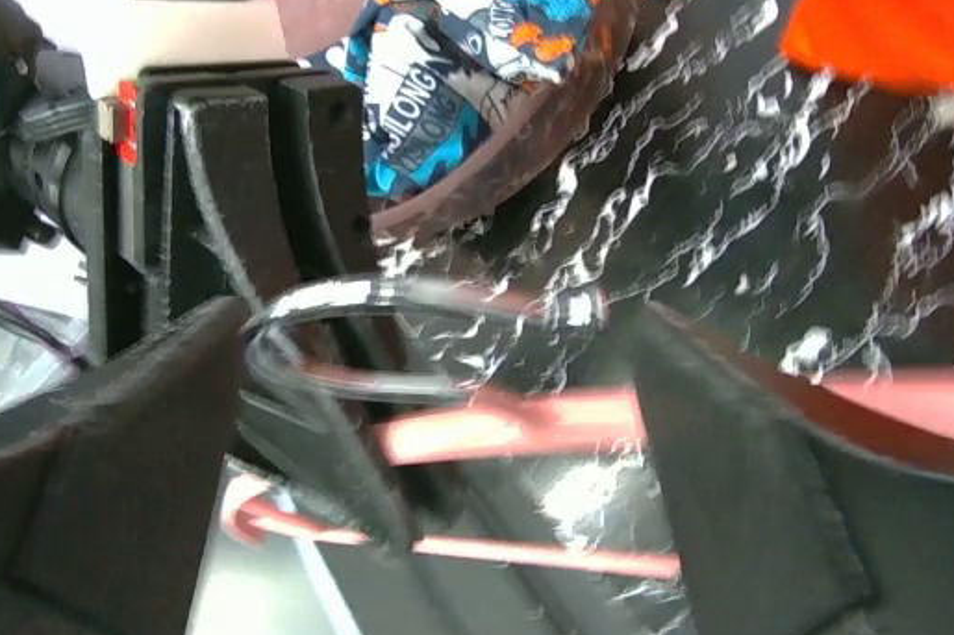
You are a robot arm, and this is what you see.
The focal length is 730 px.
Centering the tool tip on the orange cloth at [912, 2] calls for a sideways translation of 23.7 centimeters right.
The distance between the lens and the orange cloth is 35.6 centimeters.
